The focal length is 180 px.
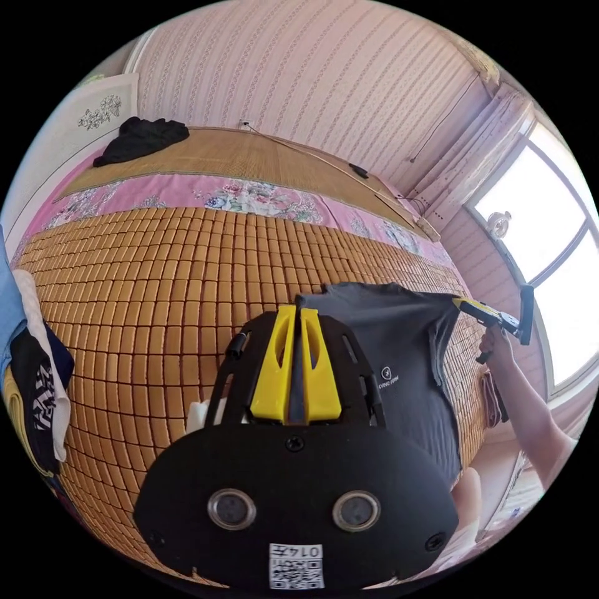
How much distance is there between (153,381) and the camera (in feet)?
0.610

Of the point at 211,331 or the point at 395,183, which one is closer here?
the point at 211,331

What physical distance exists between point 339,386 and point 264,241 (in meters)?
0.381

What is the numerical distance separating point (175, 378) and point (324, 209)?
634 mm

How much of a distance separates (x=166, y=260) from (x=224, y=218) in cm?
17.7

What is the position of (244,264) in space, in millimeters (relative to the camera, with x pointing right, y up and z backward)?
(-116, 81, -340)

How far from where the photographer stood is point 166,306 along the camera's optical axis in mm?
242

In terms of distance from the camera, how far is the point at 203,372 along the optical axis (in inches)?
8.80

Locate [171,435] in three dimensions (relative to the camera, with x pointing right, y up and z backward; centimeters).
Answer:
(-18.1, -18.2, -16.1)

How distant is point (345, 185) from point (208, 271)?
86.8 centimetres

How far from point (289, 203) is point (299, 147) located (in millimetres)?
848

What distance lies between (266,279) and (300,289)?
74mm

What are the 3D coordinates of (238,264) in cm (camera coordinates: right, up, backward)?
(-12.6, 8.2, -33.4)

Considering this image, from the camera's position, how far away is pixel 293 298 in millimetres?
344

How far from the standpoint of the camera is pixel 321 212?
548mm

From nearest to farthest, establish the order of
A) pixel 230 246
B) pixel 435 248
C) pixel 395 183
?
pixel 230 246, pixel 435 248, pixel 395 183

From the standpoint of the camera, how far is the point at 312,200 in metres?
0.571

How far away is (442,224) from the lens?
1357mm

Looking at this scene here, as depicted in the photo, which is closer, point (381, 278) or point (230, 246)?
point (230, 246)

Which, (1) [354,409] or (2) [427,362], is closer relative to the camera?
(1) [354,409]

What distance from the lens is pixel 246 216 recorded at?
40.9 centimetres

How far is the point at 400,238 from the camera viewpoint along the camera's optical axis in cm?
73.9

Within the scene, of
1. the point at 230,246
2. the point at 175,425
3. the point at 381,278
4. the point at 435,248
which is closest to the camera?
the point at 175,425
